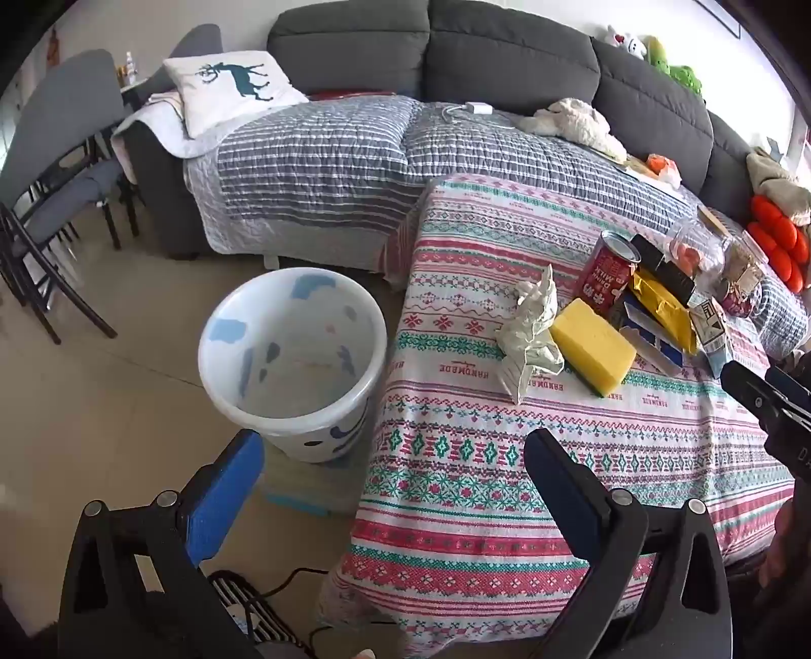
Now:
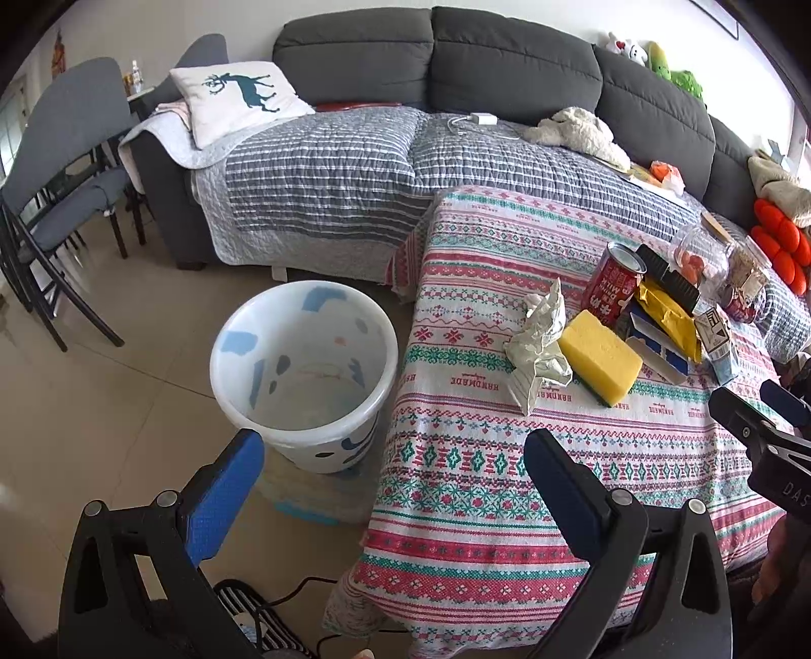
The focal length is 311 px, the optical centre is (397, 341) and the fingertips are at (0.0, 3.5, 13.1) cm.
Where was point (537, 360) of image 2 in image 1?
[528, 348]
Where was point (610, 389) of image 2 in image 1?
[603, 378]
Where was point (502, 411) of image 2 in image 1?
[492, 399]
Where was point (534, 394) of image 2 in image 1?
[525, 382]
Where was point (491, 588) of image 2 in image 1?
[480, 581]
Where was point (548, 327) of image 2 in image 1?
[539, 314]
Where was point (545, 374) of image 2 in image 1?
[536, 362]
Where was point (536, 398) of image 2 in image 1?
[526, 387]
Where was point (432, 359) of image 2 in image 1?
[421, 346]
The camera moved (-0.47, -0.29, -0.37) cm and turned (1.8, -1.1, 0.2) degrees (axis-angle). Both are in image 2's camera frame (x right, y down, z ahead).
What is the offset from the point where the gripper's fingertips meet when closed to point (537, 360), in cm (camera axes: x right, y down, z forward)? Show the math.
Match in image 1: (528, 348)
Lens distortion: small
Corrected for the turn = (528, 348) rotated by (-1.8, 1.1, -0.2) degrees = (535, 357)
Disparity in y = 357 − 360 = -3 px, too small to triangulate
Estimated depth ≈ 21.8 cm
Right of the camera ≈ 10.7 cm
Down from the camera ≈ 1.4 cm
From the fingertips = (right, down, depth) − fingertips = (10.7, 1.4, 21.8) − (0.0, 3.5, 13.1) = (10.7, -2.1, 8.7) cm
Between the fingers? no
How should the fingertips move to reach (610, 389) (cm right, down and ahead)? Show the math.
Match in image 1: (603, 378)
Lens distortion: too large to triangulate
Estimated depth ≈ 21.9 cm
Right of the camera ≈ 18.3 cm
Down from the camera ≈ 4.1 cm
From the fingertips = (right, down, depth) − fingertips = (18.3, 4.1, 21.9) − (0.0, 3.5, 13.1) = (18.3, 0.6, 8.8) cm
Between the fingers? no
